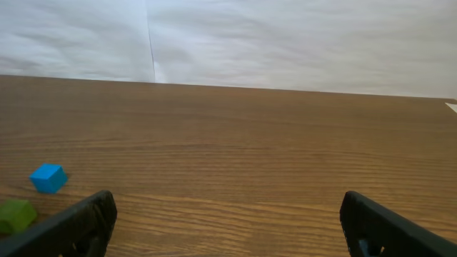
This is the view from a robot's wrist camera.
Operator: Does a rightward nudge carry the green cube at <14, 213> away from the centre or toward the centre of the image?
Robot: toward the centre
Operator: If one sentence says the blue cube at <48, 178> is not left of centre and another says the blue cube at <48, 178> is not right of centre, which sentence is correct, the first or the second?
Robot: the second
